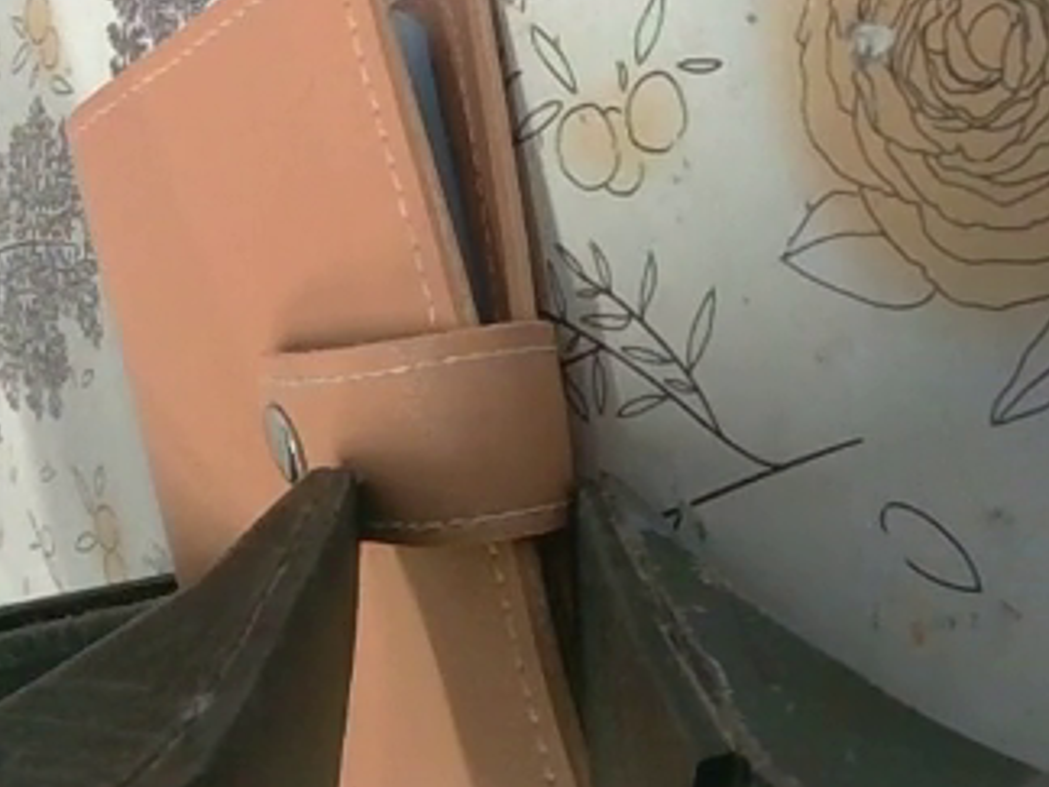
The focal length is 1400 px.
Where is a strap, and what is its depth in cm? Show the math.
Pixel: (425, 412)
Edges: (402, 340), (431, 545)
Span in the image = sqrt((431 - 402)**2 + (545 - 340)**2) = 207 px
Actual span ~ 2.2 cm
Distance from the camera = focal length * actual span / span in the image = 1400 * 2.2 / 207 = 14.9 cm
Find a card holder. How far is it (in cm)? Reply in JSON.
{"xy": [322, 348], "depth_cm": 16.2}
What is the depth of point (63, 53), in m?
0.253
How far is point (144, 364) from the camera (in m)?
0.193
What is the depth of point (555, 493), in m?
0.148
